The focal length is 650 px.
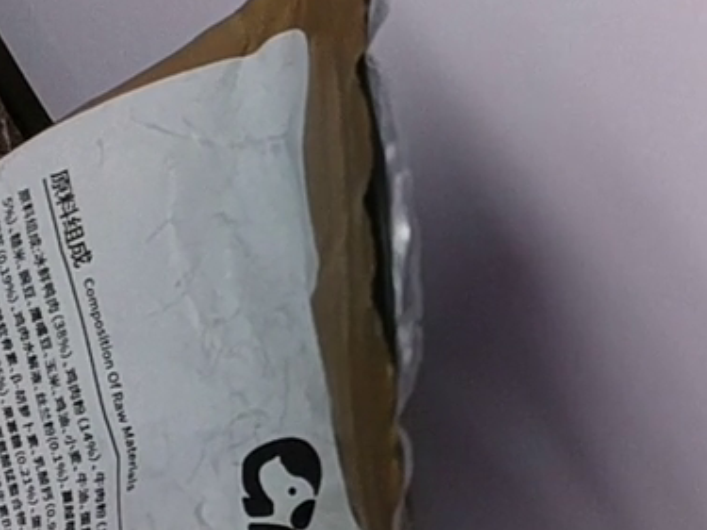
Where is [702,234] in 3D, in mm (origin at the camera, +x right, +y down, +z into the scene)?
(132, -13, 221)

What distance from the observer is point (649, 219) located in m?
0.23

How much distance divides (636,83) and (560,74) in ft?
0.10

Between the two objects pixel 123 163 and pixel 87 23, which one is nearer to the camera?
pixel 123 163

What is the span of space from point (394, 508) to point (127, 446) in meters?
0.06

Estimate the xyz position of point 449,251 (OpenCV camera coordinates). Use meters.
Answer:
(0.043, -0.006, 0.288)

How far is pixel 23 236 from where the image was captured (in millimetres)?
115

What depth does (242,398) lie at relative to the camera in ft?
0.34

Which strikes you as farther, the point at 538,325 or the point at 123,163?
the point at 538,325

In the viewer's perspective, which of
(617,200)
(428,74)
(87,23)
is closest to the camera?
(617,200)

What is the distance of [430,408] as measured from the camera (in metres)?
0.33

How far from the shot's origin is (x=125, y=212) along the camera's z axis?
111mm

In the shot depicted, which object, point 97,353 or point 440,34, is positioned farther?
point 440,34

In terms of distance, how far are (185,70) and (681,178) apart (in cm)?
18.6

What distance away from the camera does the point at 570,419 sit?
287 millimetres

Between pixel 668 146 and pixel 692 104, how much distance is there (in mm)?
19

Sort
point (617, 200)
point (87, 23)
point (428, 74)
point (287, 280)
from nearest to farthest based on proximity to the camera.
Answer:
point (287, 280) < point (617, 200) < point (428, 74) < point (87, 23)

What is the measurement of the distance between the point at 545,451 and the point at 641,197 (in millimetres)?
141

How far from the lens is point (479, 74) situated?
9.76 inches

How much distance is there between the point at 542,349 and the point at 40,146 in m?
0.23

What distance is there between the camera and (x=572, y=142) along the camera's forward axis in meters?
0.24

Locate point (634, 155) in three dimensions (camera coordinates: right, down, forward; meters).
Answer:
(0.105, -0.043, 0.226)

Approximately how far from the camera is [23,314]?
4.47 inches
